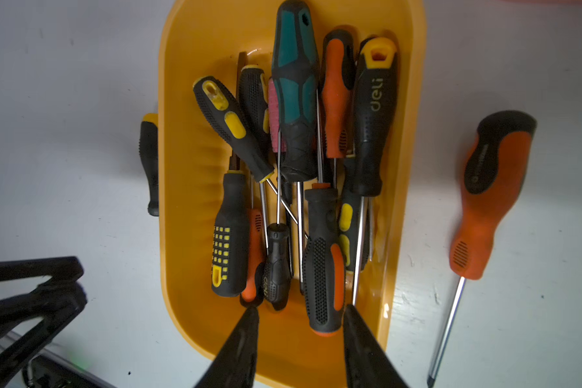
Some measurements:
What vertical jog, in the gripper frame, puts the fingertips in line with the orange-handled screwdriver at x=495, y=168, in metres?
It's 0.041 metres up.

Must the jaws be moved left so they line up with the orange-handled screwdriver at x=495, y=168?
No.

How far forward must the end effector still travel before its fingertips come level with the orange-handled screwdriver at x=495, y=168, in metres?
0.059 metres along the approach axis.

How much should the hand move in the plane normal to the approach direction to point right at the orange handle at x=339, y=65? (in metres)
Go 0.028 metres right and 0.092 metres up.

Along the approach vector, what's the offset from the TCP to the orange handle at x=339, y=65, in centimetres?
Approx. 10.8 centimetres.

